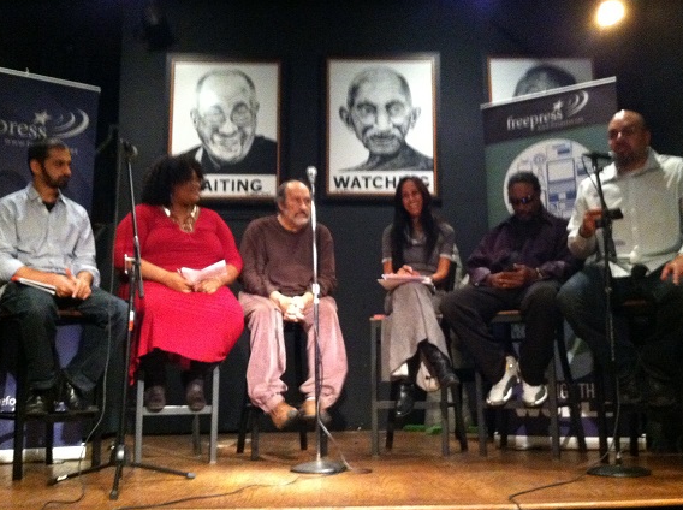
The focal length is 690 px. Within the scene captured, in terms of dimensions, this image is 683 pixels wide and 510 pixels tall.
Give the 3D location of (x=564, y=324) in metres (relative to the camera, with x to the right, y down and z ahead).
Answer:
(1.31, 0.41, 4.00)

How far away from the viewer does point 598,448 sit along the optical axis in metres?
3.61

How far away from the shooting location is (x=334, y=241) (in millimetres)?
5023

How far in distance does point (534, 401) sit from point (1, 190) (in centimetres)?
283

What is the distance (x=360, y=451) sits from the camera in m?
3.56

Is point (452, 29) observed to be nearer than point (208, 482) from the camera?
No

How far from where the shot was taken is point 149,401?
3.17 m

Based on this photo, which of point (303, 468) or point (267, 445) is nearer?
point (303, 468)

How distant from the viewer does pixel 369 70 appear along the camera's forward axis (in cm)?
515

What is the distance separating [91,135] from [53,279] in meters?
0.99

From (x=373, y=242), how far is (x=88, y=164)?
6.89ft

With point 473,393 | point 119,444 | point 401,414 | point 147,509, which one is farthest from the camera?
point 473,393

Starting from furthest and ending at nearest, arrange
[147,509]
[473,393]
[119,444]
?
[473,393] → [119,444] → [147,509]

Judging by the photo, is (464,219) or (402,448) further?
(464,219)

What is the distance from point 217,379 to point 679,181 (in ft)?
8.03

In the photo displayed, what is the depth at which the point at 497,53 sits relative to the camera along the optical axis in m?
5.22

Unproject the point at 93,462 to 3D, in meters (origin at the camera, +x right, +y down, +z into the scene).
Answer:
(-1.09, 0.91, 3.03)

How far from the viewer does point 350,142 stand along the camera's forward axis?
5055 millimetres

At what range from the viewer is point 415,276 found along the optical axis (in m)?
3.51

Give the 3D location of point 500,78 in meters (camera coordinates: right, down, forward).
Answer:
(1.20, -1.32, 5.17)

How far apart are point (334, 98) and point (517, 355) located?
93.2 inches

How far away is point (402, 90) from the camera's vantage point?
16.8 feet

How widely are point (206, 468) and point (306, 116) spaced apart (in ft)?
9.73
